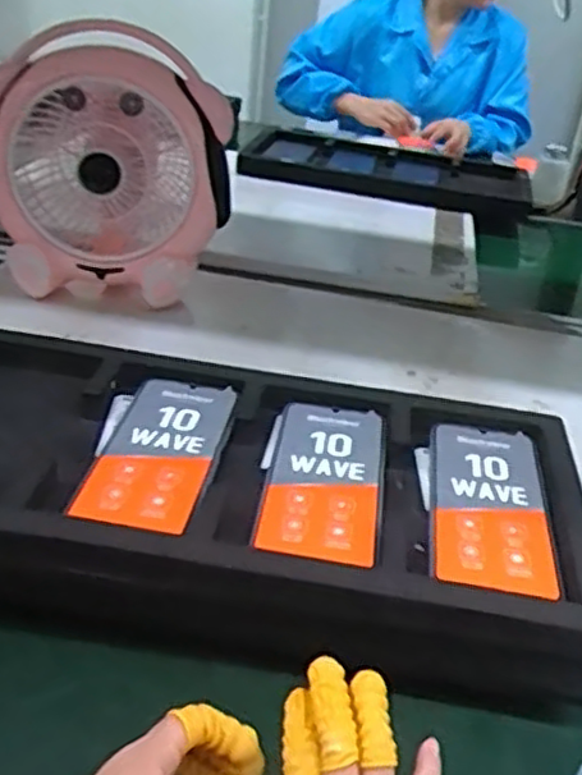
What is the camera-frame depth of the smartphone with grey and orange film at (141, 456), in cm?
56.5
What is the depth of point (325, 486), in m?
0.555
